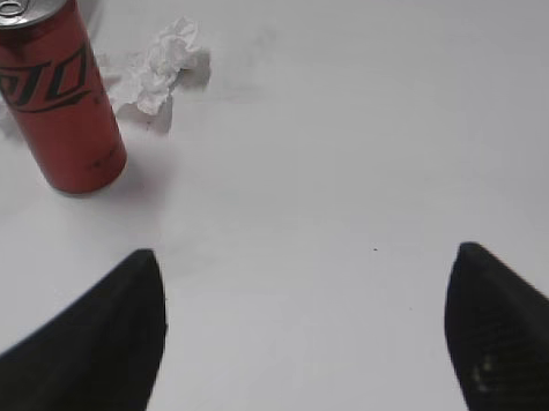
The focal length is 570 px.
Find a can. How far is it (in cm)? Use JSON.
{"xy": [19, 10], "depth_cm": 28.4}
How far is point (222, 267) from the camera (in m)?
0.357
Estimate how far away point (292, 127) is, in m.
0.437
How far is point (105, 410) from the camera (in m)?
0.090
